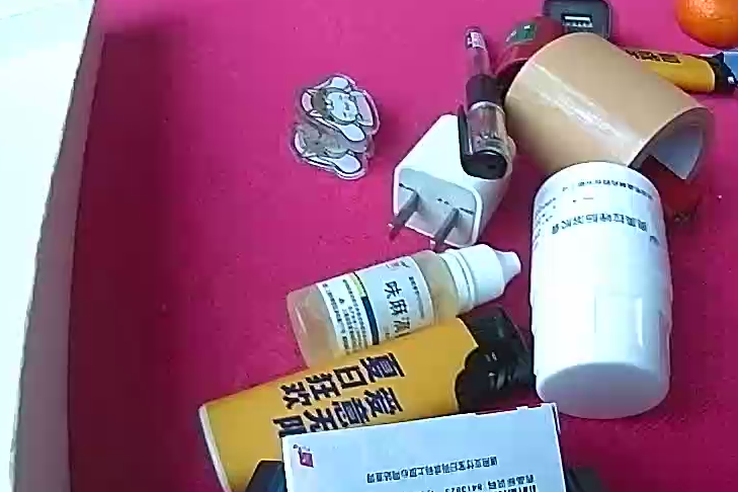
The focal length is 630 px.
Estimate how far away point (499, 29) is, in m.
0.265
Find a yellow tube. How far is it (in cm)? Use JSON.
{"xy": [331, 399], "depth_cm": 13.7}
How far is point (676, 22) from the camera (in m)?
0.289
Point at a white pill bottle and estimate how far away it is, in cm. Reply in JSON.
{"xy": [599, 288], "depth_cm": 13.5}
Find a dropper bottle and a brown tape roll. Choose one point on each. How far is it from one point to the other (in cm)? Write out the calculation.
Dropper bottle: at (392, 303), depth: about 14.7 cm
Brown tape roll: at (594, 105), depth: about 16.5 cm
Gap across the image: about 8.0 cm
Depth gap = 16.5 - 14.7 = 1.8 cm
Total distance = sqrt(gap across the image^2 + depth gap^2) = sqrt(8.0^2 + 1.8^2) = 8.2 cm
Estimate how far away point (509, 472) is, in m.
0.100
